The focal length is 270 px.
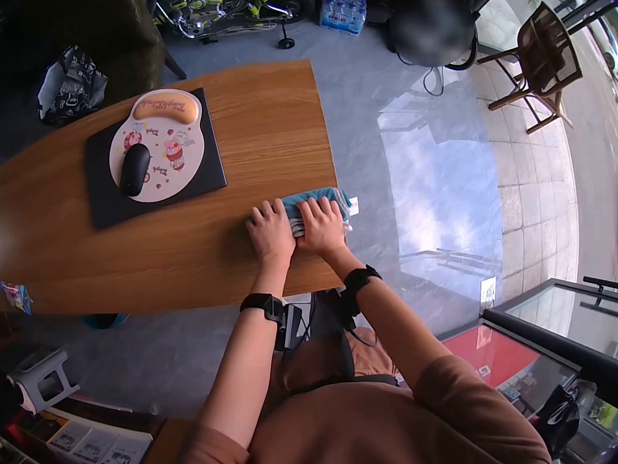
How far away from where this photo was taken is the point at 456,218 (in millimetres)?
1357

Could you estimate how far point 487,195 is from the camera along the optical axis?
1.383 metres

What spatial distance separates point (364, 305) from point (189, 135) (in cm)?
44.1

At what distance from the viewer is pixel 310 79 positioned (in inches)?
19.64

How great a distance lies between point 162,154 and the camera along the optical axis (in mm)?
459

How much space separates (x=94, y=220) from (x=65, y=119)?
0.600 meters

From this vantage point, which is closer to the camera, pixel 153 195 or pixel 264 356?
pixel 264 356

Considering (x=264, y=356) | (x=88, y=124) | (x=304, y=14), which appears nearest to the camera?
(x=264, y=356)

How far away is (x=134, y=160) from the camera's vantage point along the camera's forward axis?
0.435 meters

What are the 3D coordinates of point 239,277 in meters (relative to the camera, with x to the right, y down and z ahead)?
(-0.138, 0.091, 0.517)

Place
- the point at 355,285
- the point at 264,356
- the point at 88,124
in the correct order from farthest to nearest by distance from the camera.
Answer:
the point at 88,124, the point at 355,285, the point at 264,356

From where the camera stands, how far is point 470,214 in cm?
136.7

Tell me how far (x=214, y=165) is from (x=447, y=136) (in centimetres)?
137.1

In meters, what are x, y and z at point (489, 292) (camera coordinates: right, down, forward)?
(1.183, 0.384, 1.414)

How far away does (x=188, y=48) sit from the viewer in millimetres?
1071

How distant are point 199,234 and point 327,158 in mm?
293

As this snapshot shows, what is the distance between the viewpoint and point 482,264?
4.673 ft

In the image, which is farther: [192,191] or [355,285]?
[192,191]

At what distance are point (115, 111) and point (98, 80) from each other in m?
0.445

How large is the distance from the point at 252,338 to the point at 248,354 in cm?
2.3

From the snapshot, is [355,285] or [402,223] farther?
[402,223]

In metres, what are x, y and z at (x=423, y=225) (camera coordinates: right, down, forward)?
(0.609, -0.033, 1.328)

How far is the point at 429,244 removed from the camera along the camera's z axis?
1328 mm
